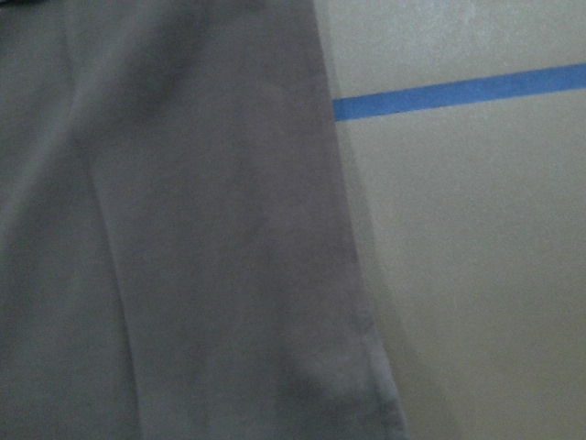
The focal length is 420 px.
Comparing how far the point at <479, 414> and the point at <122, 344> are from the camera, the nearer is the point at <479, 414>.
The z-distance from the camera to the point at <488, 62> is 17.7 centimeters.
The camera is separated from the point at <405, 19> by 18.6 centimeters.
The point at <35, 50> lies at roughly 22.3 centimeters from the camera.
